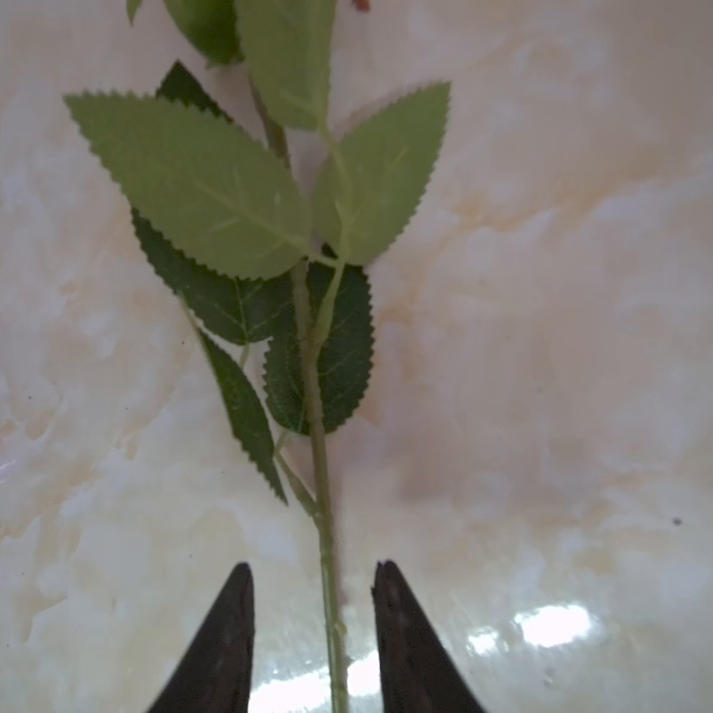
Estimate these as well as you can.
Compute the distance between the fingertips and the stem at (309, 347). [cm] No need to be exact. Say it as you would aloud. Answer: five centimetres
